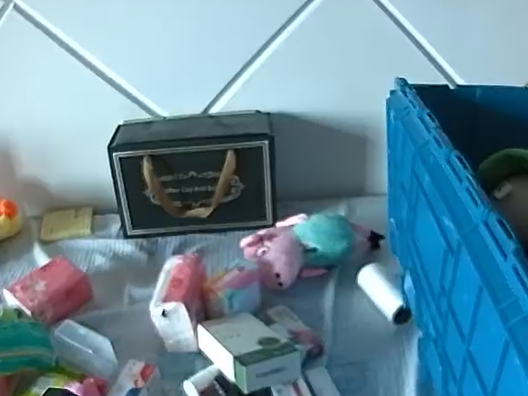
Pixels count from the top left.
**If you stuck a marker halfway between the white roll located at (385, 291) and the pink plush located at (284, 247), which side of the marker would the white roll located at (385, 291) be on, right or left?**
Right

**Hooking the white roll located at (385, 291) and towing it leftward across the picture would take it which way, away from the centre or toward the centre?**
Toward the centre

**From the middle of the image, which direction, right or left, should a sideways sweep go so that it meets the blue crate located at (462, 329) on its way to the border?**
Right

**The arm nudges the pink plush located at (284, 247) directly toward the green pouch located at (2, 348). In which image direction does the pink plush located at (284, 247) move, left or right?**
Left

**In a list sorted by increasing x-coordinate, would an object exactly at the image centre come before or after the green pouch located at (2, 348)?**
After

